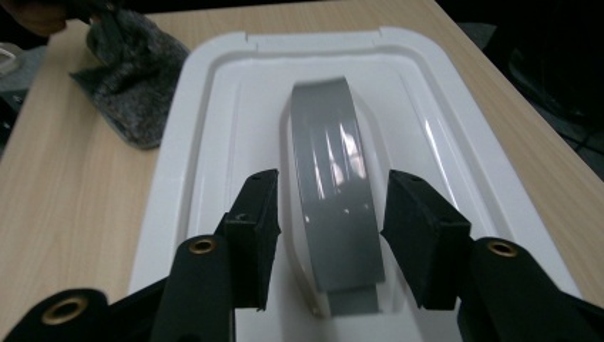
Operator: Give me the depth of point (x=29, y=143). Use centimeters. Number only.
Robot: 32.2
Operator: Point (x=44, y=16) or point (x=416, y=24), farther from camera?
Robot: point (x=416, y=24)
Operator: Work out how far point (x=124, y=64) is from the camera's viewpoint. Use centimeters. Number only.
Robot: 33.4
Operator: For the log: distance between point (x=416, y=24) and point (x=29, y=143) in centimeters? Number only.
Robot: 53.7
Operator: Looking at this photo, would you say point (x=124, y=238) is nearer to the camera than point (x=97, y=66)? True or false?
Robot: True.
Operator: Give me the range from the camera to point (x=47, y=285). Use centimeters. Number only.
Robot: 24.2
